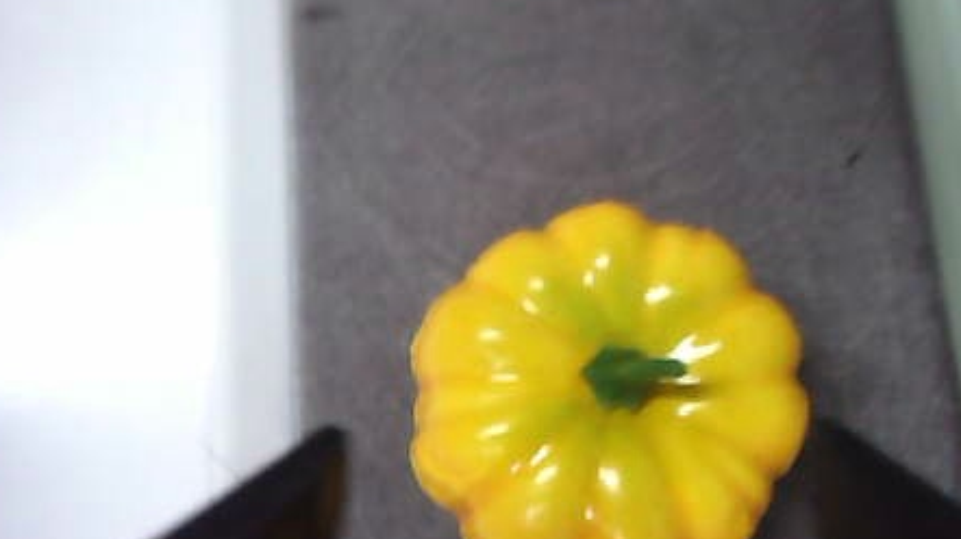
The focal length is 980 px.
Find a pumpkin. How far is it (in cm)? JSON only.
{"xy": [609, 398], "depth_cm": 18.2}
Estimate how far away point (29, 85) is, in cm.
24.1
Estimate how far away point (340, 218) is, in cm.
24.0
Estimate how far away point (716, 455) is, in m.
0.18
